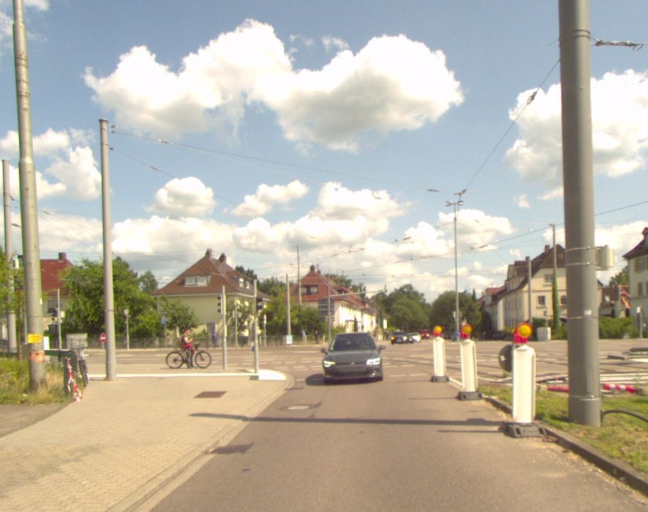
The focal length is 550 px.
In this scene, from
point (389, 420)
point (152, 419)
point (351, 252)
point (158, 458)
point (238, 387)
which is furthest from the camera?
point (351, 252)

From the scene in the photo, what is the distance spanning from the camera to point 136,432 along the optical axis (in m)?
9.39

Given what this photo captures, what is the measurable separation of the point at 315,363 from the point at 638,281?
186 ft

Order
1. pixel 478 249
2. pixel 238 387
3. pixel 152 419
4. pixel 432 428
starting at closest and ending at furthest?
pixel 432 428, pixel 152 419, pixel 238 387, pixel 478 249

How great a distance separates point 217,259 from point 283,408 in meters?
59.8

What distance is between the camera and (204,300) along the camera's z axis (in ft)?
212

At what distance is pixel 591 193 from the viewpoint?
7.77m

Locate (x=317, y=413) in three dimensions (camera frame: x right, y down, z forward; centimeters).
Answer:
(-12, 324, 1089)

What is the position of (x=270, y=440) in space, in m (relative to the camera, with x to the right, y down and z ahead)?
(-0.83, 2.93, 8.43)

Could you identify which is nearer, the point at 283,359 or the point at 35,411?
the point at 35,411

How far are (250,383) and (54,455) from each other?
9.91 meters

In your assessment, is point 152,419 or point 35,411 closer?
point 152,419

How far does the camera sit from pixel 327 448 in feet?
24.8

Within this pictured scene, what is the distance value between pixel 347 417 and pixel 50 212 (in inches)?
364

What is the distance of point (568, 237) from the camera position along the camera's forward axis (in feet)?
25.2

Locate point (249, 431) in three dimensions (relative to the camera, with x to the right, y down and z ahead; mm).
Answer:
(-1293, 3099, 9395)

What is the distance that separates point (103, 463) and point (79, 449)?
3.83ft

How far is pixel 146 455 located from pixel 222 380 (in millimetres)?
10753

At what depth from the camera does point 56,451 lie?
7.92 meters

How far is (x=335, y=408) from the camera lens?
443 inches

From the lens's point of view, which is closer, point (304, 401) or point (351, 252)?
point (304, 401)

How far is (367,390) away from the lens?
46.7ft

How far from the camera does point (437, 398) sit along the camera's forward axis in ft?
39.3
